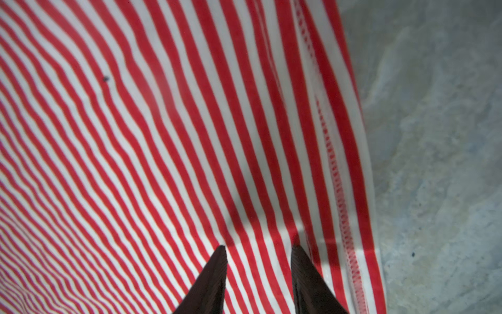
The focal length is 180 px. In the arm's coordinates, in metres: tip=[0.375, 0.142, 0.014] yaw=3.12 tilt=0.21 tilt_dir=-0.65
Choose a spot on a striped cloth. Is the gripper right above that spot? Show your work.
Striped cloth: pixel (183, 138)
Where the gripper would land: (257, 243)
Offset right in the image ≈ -0.036 m
Offset up in the image ≈ 0.058 m
Image right, in the arm's axes = (cos(yaw), sin(yaw)) = (cos(3.12), sin(3.12)) = (-1.000, 0.022)
Image up, in the arm's axes = (-sin(yaw), cos(yaw)) = (-0.022, -1.000)
Move = offset right * image right + offset up * image up = -0.036 * (-1.000, 0.022) + 0.058 * (-0.022, -1.000) = (0.035, -0.059) m
Target = tip + move = (0.375, 0.142) + (0.035, -0.059) = (0.410, 0.083) m
Length of the move = sqrt(0.035^2 + (-0.059)^2) = 0.069 m
Lined up (within 0.02 m)? 0.069 >= 0.02, so no
